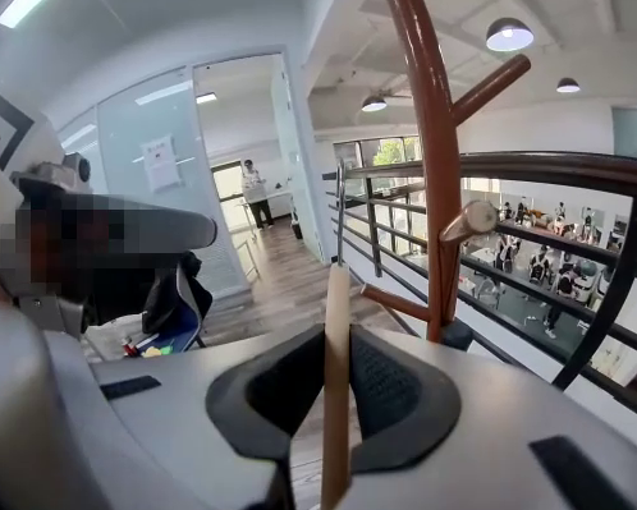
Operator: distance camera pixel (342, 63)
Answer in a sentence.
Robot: Along the camera's viewing axis, pixel (342, 63) is 281.3 centimeters out.
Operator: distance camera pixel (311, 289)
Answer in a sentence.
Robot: Along the camera's viewing axis, pixel (311, 289) is 183.1 centimeters out.
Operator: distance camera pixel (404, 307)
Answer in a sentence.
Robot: Along the camera's viewing axis, pixel (404, 307) is 21.1 centimeters out.
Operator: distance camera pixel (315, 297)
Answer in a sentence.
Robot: Along the camera's viewing axis, pixel (315, 297) is 170.8 centimeters out.
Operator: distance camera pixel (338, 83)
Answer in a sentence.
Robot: Along the camera's viewing axis, pixel (338, 83) is 364.1 centimeters out.
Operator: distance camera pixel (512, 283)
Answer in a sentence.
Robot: Along the camera's viewing axis, pixel (512, 283) is 47.4 centimeters out.
